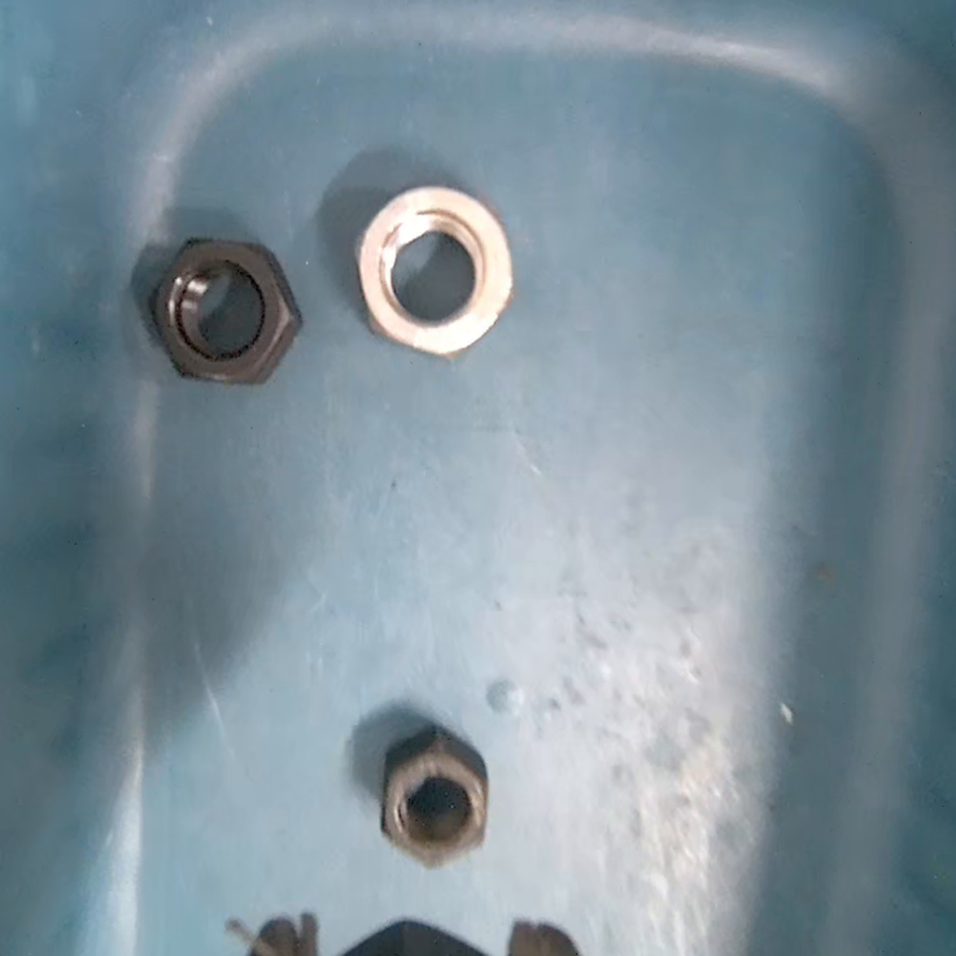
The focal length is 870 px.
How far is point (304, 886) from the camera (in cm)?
15.6
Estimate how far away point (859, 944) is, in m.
0.156
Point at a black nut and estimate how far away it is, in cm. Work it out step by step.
Position in the image: (227, 315)
Edges: (151, 303), (300, 319)
Size in pixels = √((300 - 151)² + (319 - 303)²) = 150 px
True size ≈ 2.3 cm
Distance from the camera = focal length × true size / size in pixels = 870 × 2.3 / 150 = 13.3 cm
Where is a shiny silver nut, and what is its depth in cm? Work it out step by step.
Position in the image: (435, 790)
Edges: (434, 727), (434, 865)
Size in pixels = 865 - 727 = 138 px
True size ≈ 2.2 cm
Distance from the camera = focal length × true size / size in pixels = 870 × 2.2 / 138 = 13.9 cm
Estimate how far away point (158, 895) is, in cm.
15.6
